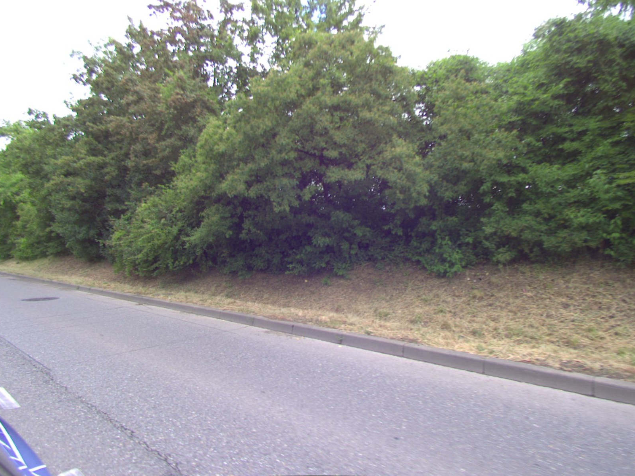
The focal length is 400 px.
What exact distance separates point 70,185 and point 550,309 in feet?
56.9

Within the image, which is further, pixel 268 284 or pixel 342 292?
pixel 268 284

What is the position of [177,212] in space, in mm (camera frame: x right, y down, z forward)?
(-4823, -859, 13628)

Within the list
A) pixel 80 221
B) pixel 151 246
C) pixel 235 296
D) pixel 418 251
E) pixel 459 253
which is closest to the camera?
pixel 459 253

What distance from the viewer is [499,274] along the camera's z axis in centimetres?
696

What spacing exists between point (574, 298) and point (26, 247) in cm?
3078

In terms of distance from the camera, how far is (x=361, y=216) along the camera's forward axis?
9.23 metres

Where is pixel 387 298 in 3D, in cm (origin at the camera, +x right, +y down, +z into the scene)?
(134, 113, 759)

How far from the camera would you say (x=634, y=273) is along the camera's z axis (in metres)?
5.85

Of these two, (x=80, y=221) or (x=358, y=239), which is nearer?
(x=358, y=239)

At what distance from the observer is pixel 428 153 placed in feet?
24.1

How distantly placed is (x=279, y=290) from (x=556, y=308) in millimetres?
5761

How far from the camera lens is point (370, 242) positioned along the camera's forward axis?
9395 millimetres

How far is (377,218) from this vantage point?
9326mm

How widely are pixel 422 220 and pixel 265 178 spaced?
11.6 ft

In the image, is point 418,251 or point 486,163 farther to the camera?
point 418,251

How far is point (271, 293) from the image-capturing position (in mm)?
9497

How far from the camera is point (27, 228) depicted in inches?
939

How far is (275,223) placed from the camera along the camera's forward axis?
31.3ft

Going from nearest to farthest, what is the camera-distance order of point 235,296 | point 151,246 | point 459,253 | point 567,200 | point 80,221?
point 567,200 → point 459,253 → point 235,296 → point 151,246 → point 80,221

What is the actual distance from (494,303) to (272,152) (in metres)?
4.53

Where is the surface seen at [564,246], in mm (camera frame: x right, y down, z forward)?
(3948, 131, 6309)

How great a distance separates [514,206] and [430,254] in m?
1.79
